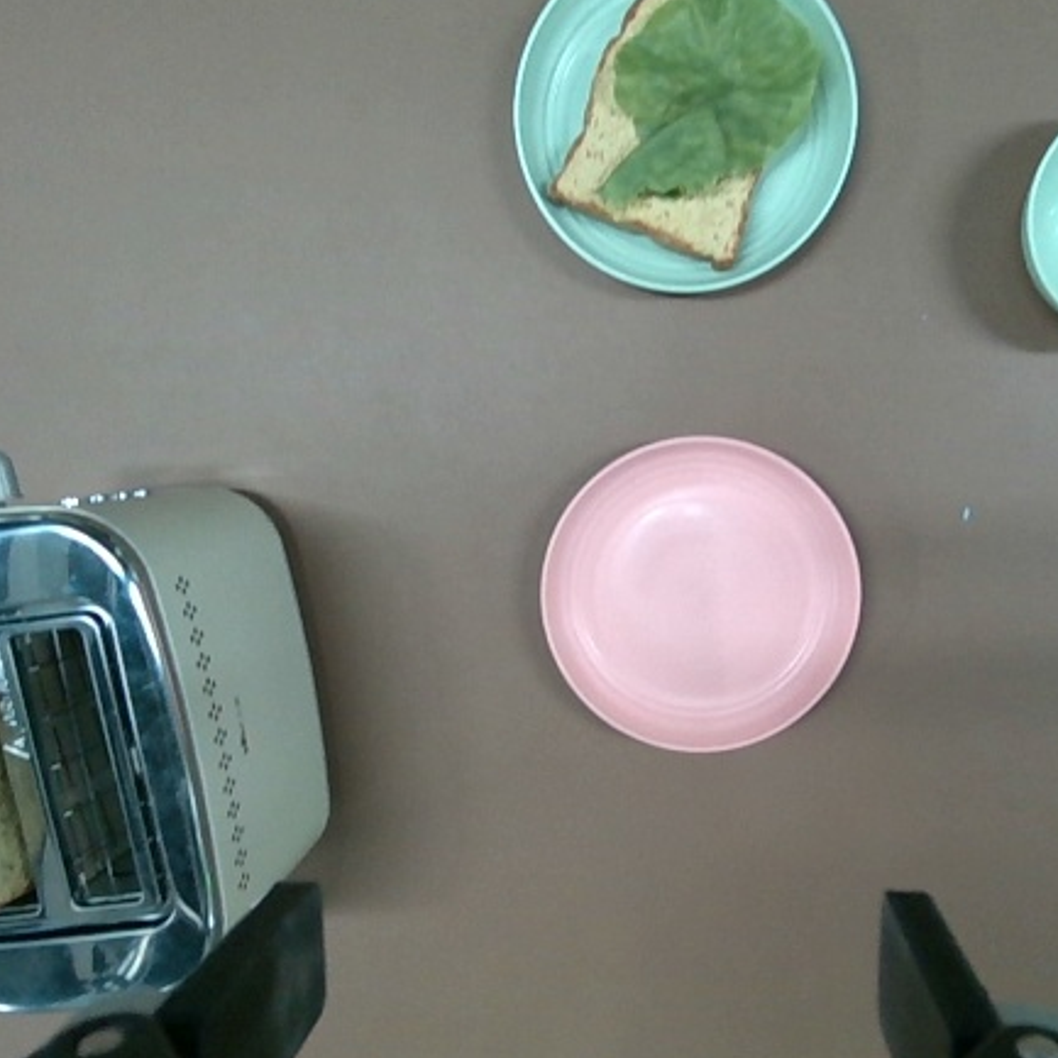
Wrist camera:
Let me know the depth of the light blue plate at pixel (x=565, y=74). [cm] Roughly 55.5 cm.
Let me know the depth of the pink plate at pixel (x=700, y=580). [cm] Roughly 61.2 cm.
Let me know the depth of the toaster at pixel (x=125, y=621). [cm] Roughly 44.0 cm.
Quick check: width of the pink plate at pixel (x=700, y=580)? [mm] That'd be about 200 mm.
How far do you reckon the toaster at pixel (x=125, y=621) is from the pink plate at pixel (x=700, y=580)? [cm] About 32.5 cm.
